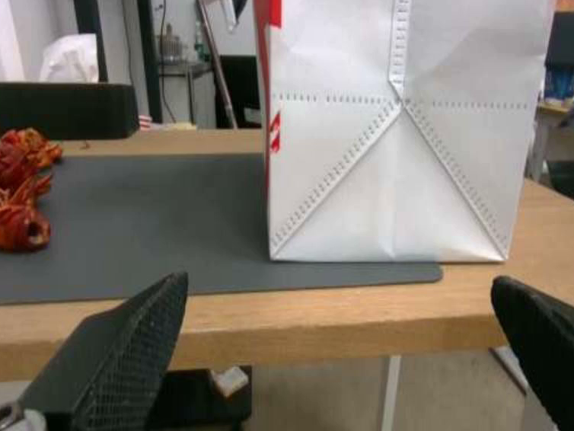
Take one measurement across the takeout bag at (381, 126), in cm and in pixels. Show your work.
Physical span ≈ 20.1 cm
Opposite edges: (264, 126), (532, 126)
Span in the image = 532 − 264 = 268 px
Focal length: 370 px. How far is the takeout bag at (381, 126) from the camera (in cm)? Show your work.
Depth = focal length × physical span / span in the image = 370 × 20.1 / 268 = 27.8 cm
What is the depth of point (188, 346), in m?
0.235
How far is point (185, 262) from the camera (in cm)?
30.7
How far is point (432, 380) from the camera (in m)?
1.593
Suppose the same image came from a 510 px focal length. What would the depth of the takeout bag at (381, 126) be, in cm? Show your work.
Depth = focal length × physical span / span in the image = 510 × 20.1 / 268 = 38.2 cm
